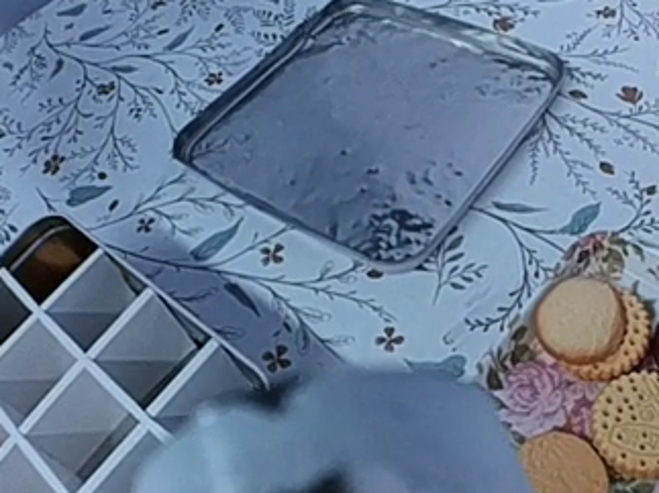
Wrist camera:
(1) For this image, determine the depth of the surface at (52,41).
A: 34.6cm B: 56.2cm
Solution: B
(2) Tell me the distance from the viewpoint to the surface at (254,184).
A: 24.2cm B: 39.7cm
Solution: B
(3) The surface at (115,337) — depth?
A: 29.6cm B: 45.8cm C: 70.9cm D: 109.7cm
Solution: A
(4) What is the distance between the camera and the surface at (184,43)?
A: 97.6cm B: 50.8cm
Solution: B
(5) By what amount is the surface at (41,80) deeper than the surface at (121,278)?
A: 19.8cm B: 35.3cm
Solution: A
